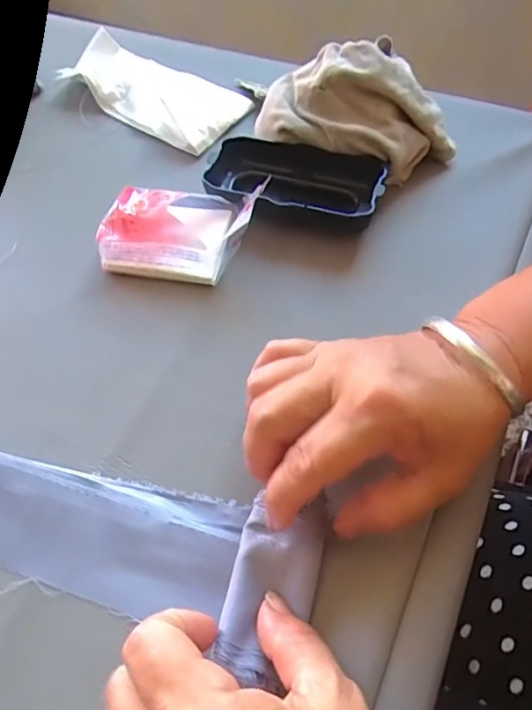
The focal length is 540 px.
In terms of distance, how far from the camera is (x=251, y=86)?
0.426 m

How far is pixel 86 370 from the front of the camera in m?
0.314

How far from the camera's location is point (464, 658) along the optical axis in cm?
30.2

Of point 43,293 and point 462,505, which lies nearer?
point 462,505

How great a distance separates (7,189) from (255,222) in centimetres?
18.9

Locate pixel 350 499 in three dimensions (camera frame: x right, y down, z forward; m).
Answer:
(0.037, 0.063, 0.236)

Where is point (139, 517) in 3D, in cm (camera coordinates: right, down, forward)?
(-5.9, 7.6, 25.6)

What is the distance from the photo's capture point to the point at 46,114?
432 millimetres

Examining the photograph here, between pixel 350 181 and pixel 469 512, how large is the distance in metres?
0.218

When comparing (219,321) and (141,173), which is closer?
(219,321)

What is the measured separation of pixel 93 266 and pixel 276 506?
0.206 meters

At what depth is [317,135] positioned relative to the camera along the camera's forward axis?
0.344 metres

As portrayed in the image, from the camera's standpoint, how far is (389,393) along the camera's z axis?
7.99 inches

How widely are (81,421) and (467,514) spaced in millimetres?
201

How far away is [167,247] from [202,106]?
5.68 inches

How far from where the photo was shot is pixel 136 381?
305 mm

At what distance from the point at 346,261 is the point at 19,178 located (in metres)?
0.251

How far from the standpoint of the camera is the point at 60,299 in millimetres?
338

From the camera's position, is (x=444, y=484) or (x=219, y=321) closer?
(x=444, y=484)

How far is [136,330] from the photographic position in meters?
0.324

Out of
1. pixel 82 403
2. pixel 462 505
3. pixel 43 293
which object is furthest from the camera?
pixel 43 293

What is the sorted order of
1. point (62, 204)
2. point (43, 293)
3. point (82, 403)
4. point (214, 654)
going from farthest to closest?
point (62, 204) → point (43, 293) → point (82, 403) → point (214, 654)

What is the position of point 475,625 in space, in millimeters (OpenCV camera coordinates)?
(118, 153, 307)
